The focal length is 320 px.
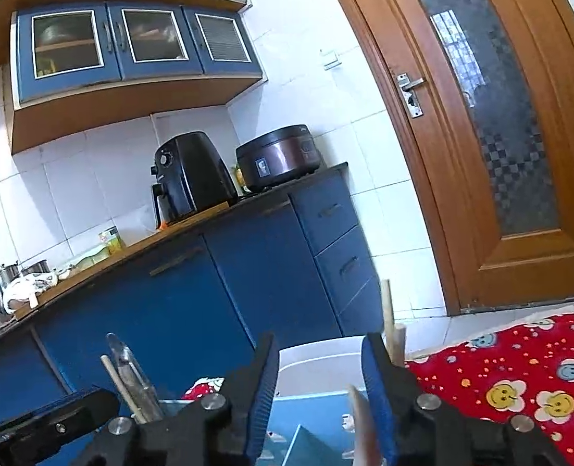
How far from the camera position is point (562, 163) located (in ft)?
2.647

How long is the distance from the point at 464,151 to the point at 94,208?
1376 mm

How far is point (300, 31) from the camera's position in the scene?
1.226m

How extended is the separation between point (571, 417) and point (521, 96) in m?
1.115

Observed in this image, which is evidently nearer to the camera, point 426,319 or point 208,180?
point 208,180

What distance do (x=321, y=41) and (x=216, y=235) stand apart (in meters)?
0.967

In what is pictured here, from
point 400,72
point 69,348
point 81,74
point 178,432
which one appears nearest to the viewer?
point 178,432

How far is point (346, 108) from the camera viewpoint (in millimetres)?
1251

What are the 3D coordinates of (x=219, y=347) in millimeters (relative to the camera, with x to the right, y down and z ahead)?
(-173, 278, 744)

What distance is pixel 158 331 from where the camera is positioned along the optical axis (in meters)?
0.634

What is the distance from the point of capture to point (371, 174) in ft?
4.248

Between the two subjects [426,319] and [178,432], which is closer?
[178,432]

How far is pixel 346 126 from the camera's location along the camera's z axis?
1278 millimetres

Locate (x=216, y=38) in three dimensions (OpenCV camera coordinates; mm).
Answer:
(-328, -861, 1199)

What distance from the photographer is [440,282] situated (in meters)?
1.254

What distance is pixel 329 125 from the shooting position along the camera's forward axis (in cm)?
132.3

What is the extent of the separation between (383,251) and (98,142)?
129.6 cm
